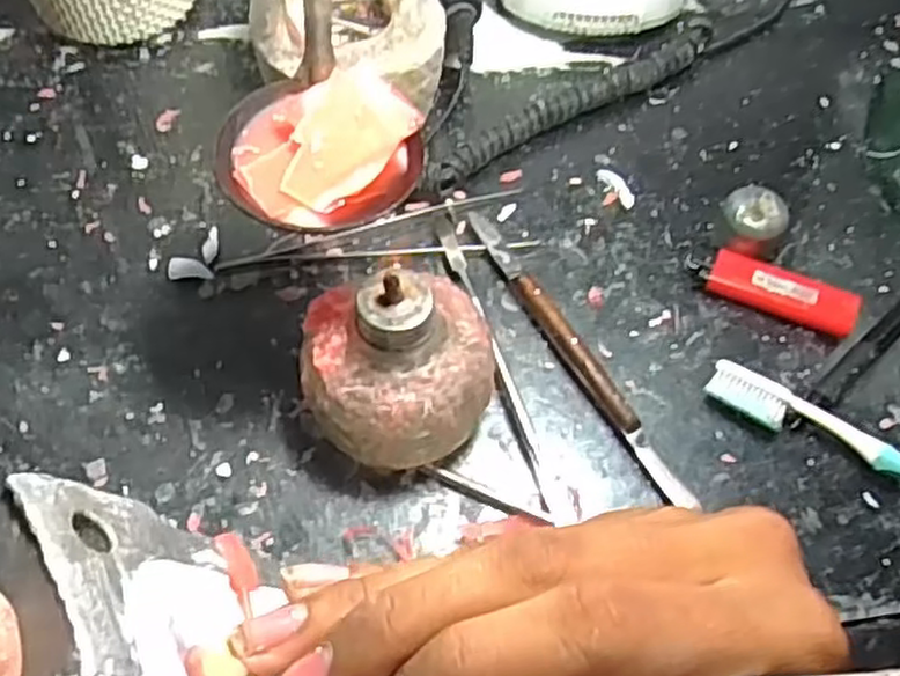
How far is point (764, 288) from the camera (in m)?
0.395
